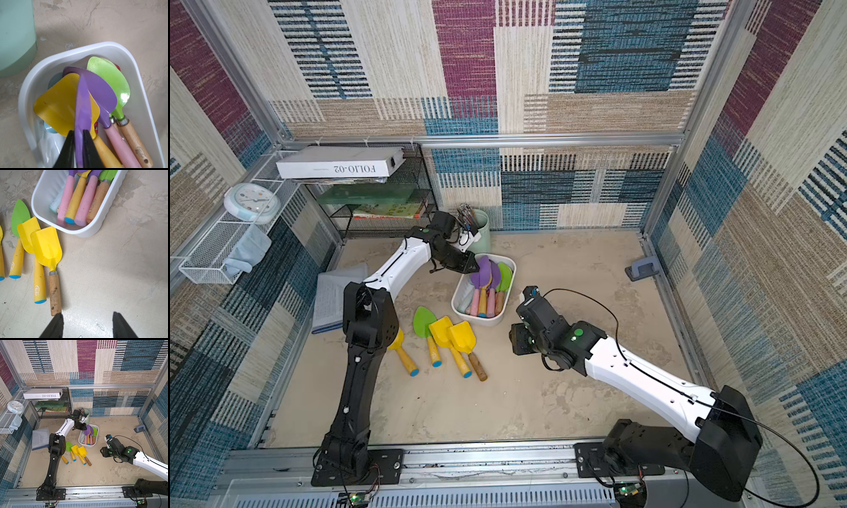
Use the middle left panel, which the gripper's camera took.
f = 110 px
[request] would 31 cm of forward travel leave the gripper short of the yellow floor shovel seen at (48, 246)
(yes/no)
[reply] no
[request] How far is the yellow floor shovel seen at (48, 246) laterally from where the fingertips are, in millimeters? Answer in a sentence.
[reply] The lateral shift required before the jaws line up with the yellow floor shovel seen at (48, 246) is 96 mm to the left.
